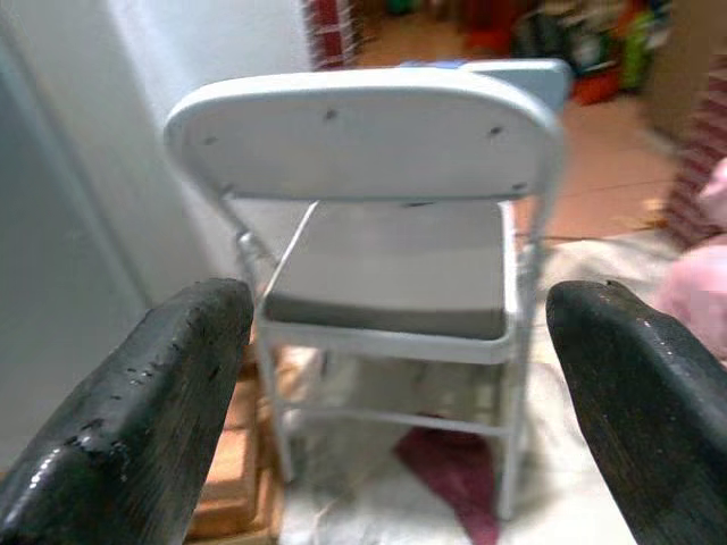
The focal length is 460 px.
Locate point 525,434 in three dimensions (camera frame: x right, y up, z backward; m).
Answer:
(0.325, -0.334, -0.916)

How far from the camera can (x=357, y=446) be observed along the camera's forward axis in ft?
3.072

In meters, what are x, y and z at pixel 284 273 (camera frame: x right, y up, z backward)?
(-0.133, -0.008, -0.769)

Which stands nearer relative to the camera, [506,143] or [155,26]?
[506,143]

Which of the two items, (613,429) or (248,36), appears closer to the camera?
(613,429)

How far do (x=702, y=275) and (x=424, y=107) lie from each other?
2.441 ft

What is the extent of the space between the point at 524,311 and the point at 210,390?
598mm

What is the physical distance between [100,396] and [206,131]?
46.0cm

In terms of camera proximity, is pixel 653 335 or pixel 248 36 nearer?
pixel 653 335

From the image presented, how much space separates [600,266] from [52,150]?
4.262 feet

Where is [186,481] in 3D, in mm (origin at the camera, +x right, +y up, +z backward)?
(-27, -33, -70)

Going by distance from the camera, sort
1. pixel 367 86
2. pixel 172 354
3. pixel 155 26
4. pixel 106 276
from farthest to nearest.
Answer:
pixel 155 26 → pixel 106 276 → pixel 367 86 → pixel 172 354

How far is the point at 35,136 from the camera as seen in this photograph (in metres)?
0.472

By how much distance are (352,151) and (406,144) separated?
56 mm

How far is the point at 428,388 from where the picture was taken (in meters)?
1.026

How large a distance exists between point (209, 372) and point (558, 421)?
99.5 cm

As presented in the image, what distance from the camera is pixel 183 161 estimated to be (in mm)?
528

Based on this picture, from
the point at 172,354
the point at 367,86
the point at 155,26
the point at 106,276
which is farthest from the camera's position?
the point at 155,26

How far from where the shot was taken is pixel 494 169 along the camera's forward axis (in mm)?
462

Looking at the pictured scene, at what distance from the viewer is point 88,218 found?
534 millimetres

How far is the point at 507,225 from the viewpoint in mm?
793

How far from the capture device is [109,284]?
1.903 ft

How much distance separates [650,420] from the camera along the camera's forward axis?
0.066 meters
